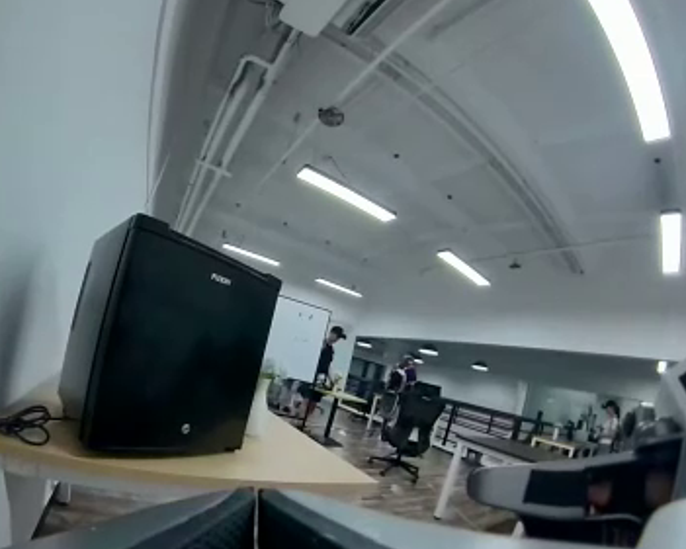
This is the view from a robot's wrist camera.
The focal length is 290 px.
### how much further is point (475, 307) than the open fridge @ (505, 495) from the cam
This photo doesn't show any open fridge.

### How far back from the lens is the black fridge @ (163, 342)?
approx. 0.49 metres

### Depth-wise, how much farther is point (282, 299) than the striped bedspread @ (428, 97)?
This photo doesn't show any striped bedspread.

